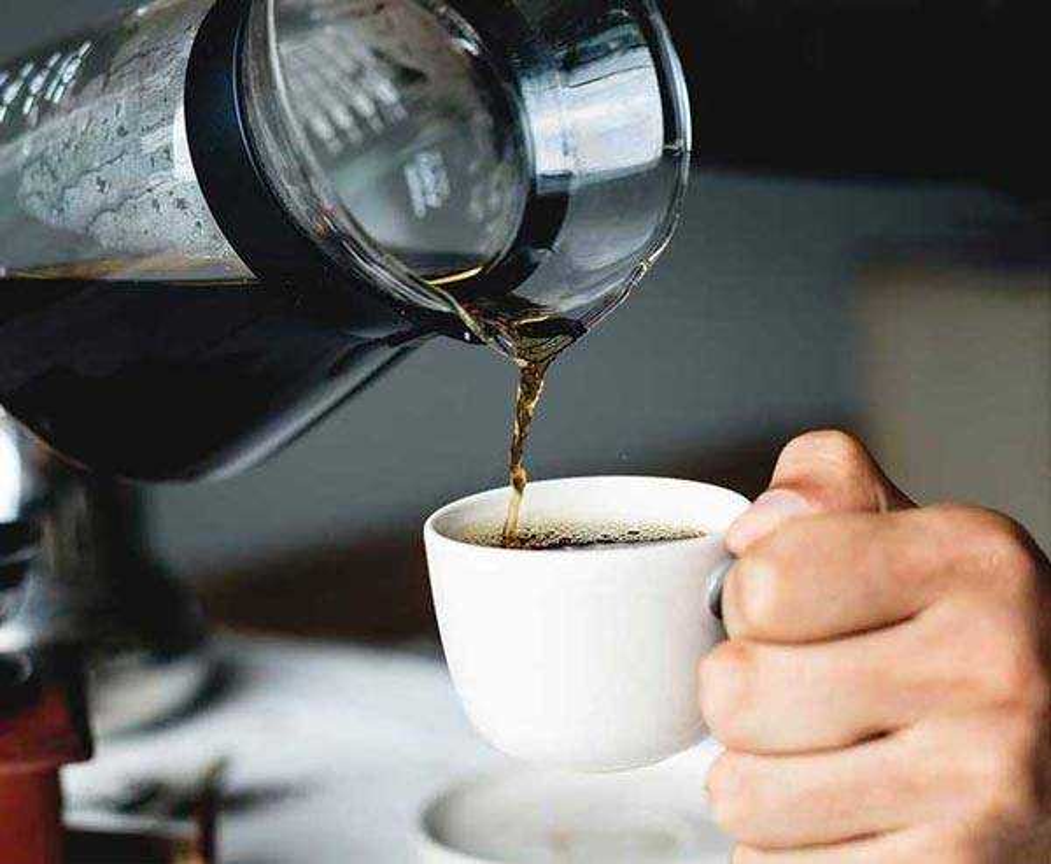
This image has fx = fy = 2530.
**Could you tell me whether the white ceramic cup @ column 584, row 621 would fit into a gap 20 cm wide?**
Yes

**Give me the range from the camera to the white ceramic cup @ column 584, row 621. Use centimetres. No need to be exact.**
56 cm

